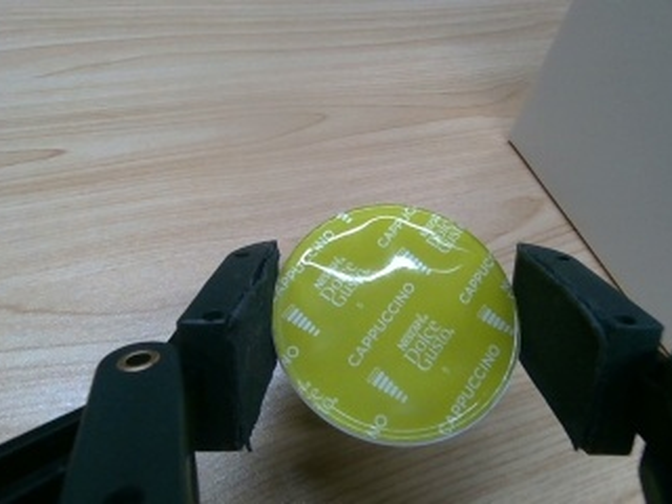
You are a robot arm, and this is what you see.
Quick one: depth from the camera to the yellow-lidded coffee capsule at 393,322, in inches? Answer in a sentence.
The yellow-lidded coffee capsule at 393,322 lies at roughly 3.2 in from the camera.
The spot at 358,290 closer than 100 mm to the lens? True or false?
true
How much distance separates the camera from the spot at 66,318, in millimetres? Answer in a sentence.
The z-distance from the camera to the spot at 66,318 is 130 mm.
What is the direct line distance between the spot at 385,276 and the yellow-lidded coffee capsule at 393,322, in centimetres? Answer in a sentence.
The vector from the spot at 385,276 to the yellow-lidded coffee capsule at 393,322 has a length of 0.9 cm.
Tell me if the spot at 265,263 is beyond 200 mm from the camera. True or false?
false
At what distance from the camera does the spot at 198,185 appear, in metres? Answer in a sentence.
The distance from the camera to the spot at 198,185 is 0.162 m.
